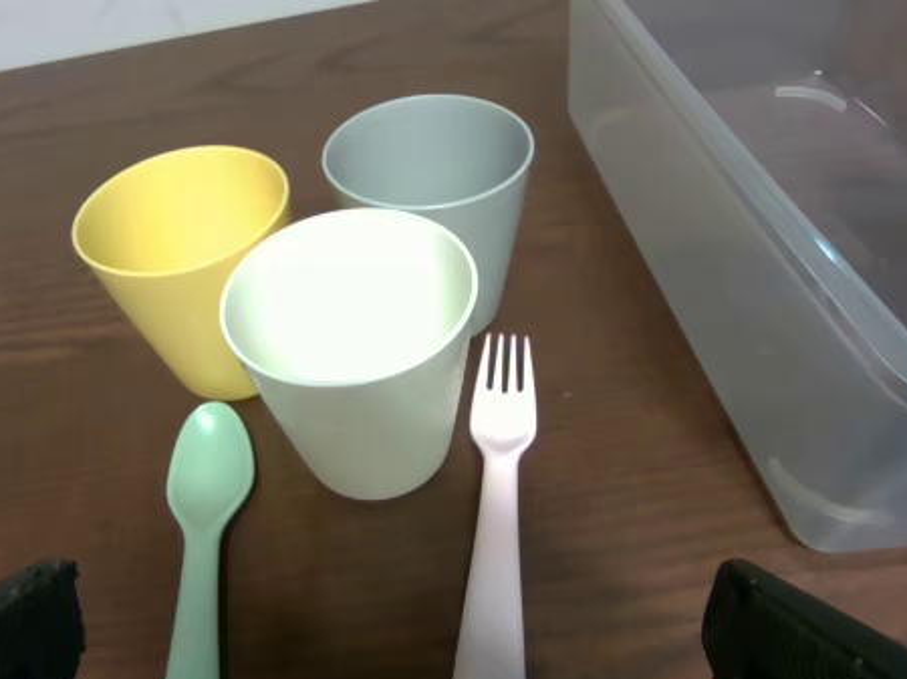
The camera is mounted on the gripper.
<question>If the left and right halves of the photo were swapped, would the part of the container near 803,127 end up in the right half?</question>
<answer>no</answer>
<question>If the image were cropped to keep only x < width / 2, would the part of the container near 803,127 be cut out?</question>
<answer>yes</answer>
